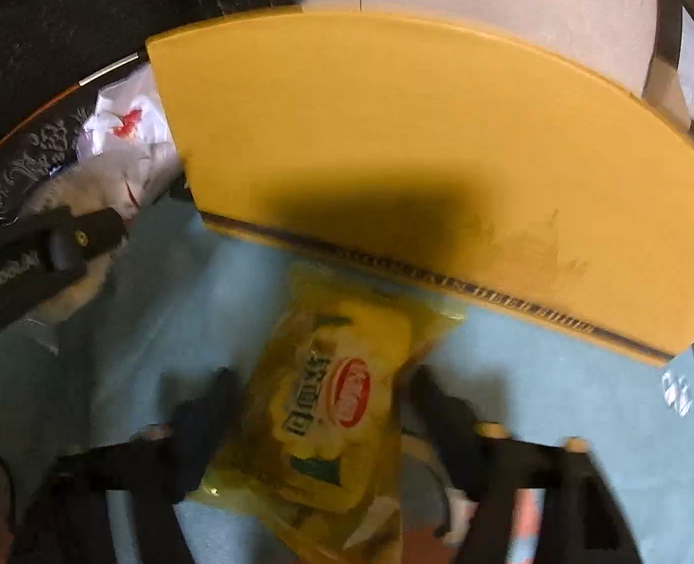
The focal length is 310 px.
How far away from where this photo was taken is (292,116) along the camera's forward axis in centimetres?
9.8

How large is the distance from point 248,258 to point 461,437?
13.6 cm

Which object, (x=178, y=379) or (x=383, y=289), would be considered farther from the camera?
(x=383, y=289)

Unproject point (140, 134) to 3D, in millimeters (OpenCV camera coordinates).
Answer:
(-165, -124, 187)

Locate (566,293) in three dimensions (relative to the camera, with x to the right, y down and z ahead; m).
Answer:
(0.100, 0.004, 0.113)

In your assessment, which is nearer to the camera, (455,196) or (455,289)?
(455,196)

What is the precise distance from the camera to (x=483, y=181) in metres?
0.09

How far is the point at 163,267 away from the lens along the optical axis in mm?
162

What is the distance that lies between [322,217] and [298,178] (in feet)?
0.07

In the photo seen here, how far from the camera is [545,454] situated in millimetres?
64

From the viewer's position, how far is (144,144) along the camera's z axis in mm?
190

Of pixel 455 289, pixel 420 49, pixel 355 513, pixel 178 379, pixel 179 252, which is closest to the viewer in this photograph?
pixel 420 49

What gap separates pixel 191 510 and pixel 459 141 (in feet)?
0.54

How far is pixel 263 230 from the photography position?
15.7cm

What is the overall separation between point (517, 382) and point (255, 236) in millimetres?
155

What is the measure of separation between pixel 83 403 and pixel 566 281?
0.781 feet

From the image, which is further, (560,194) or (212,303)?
(212,303)

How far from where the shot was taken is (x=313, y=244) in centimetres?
15.1

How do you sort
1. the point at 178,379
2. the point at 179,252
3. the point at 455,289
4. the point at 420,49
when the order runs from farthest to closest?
the point at 179,252
the point at 455,289
the point at 178,379
the point at 420,49

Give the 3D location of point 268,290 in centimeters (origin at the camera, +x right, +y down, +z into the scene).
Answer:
(-3.9, 0.4, 14.9)

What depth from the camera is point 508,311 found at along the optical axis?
0.14 metres

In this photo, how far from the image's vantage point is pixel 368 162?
4.09 inches

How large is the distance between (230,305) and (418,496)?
0.12 meters
